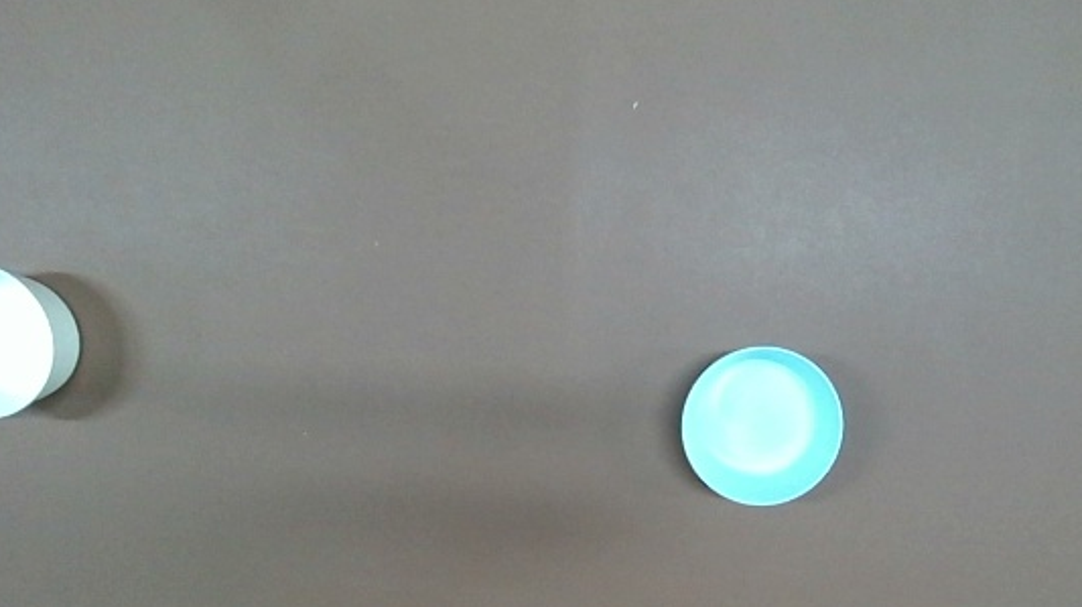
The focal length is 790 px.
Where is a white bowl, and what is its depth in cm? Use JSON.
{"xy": [19, 342], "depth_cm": 58.0}
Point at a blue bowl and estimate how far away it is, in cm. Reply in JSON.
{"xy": [762, 427], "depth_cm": 62.7}
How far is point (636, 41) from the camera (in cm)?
59.4
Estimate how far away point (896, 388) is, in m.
0.629
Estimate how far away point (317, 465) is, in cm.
65.8
